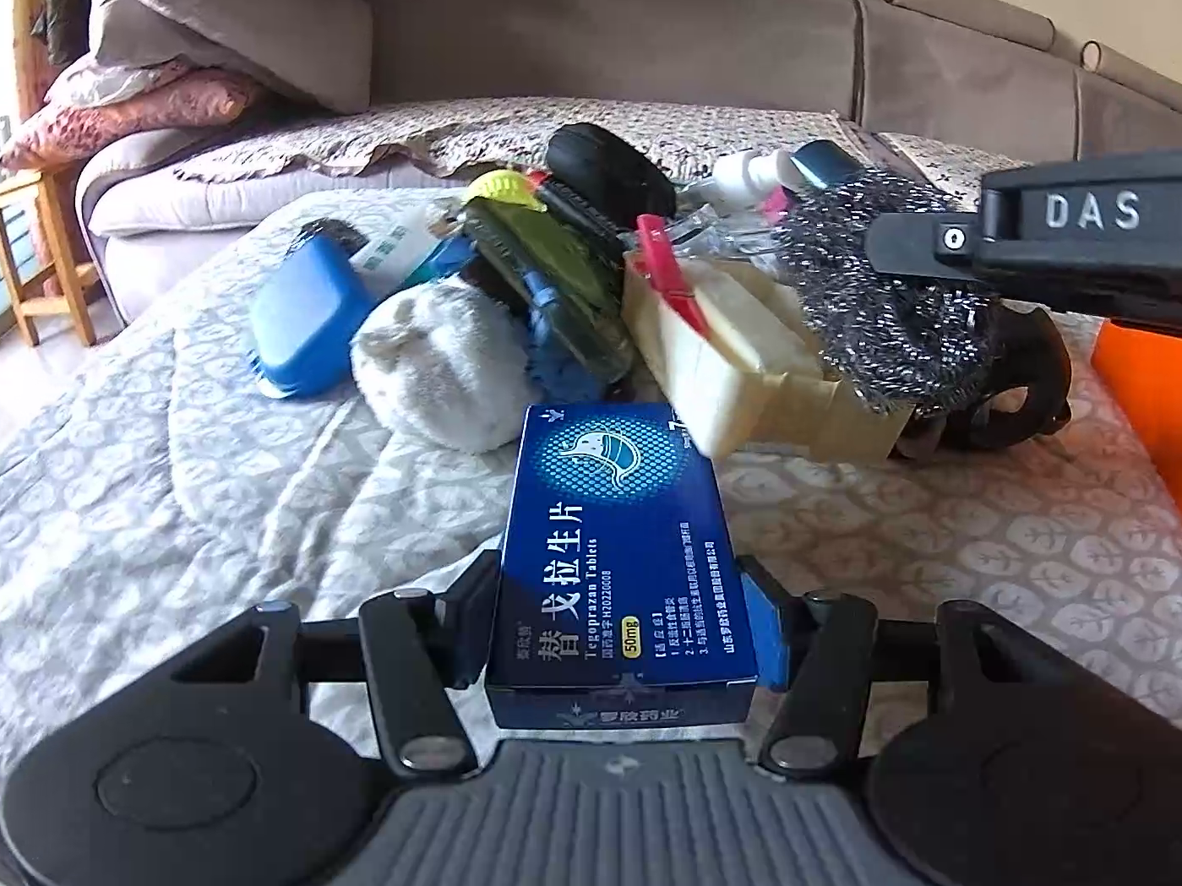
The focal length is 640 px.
| the blue tablet box located at <618, 616> real width | 5.0 cm |
| the orange box located at <1158, 381> / the blue tablet box located at <618, 616> distance | 33.4 cm |
